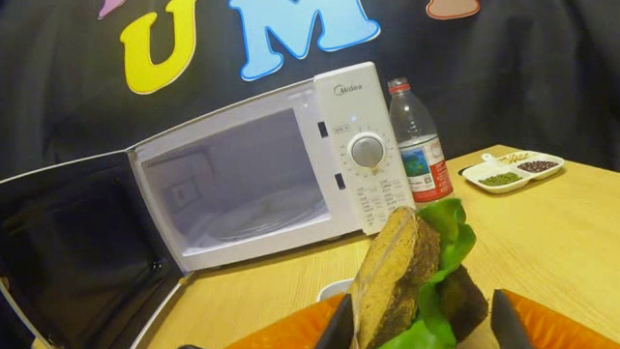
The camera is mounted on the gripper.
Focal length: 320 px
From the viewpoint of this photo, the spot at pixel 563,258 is 20.2 centimetres away.
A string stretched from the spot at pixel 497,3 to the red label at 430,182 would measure 60.2 centimetres.
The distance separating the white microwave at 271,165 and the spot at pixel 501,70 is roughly 59.3 centimetres.
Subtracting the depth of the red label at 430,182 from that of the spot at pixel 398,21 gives 23.8 centimetres.
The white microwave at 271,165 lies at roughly 44.6 centimetres from the camera.
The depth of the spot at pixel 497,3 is 57.4 centimetres.
